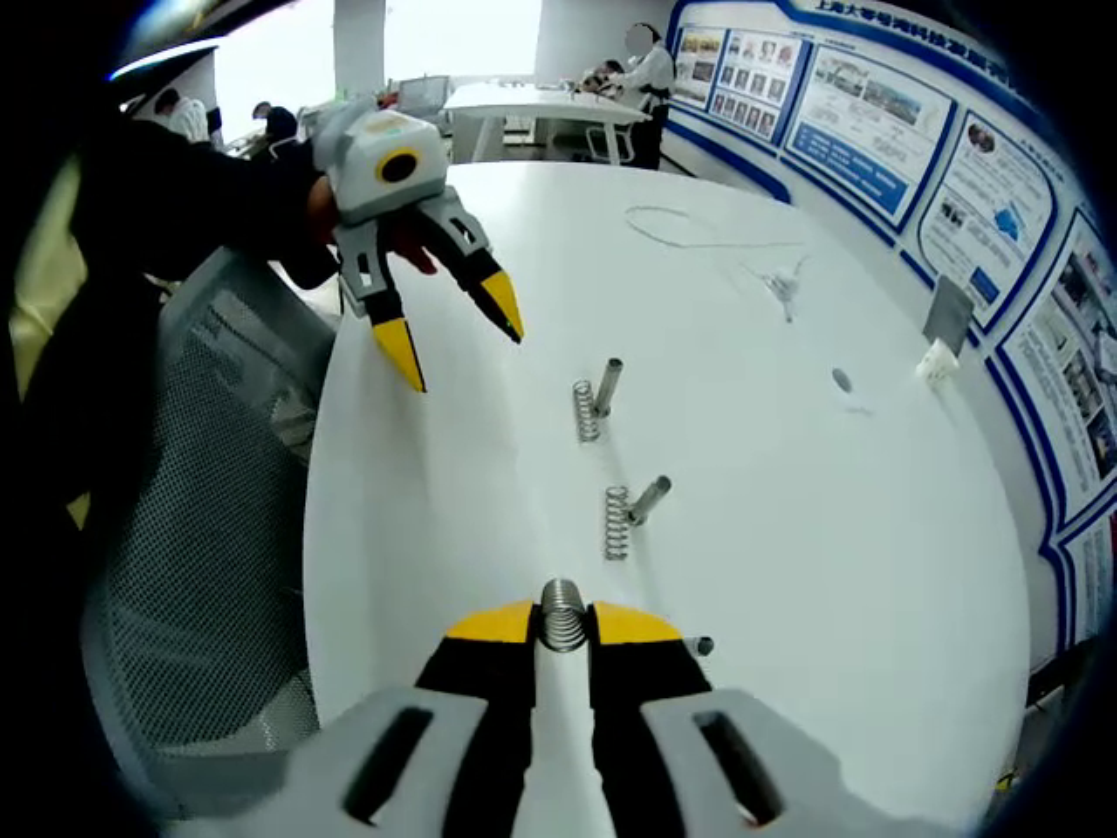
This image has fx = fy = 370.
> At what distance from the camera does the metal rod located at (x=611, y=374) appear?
26.0cm.
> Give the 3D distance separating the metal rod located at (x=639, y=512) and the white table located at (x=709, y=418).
12.8cm.
